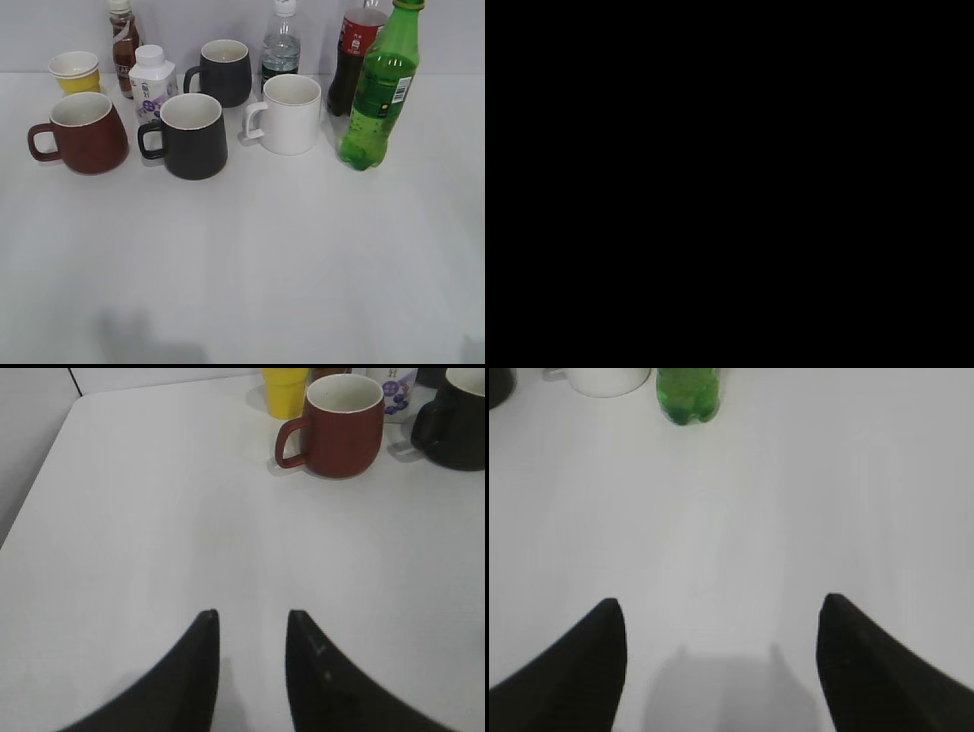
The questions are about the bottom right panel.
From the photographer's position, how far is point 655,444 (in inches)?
15.09

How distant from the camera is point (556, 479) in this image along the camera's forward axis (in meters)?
0.360

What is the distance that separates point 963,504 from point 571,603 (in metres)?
0.298

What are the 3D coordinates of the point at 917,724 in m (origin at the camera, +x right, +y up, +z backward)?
(0.028, -0.026, -0.067)

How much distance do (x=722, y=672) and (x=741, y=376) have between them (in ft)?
0.994

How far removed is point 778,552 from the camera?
0.317 metres

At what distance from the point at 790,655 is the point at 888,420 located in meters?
0.244

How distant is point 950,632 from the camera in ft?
0.919

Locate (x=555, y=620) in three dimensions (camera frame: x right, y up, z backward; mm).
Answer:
(-116, -46, -289)

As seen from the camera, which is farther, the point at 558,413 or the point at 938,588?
the point at 558,413

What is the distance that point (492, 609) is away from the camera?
294 mm

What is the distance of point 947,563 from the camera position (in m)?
0.308

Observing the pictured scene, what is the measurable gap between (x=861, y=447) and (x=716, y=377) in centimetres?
14.4

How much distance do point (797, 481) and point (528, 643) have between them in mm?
229

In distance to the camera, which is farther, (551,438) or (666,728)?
(551,438)

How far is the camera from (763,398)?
417 mm

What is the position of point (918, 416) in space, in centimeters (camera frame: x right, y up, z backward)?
(16.9, 12.1, -39.7)

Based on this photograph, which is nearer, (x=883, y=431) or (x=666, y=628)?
(x=666, y=628)

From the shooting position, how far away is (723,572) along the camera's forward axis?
30.7cm

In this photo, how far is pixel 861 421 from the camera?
0.395 metres
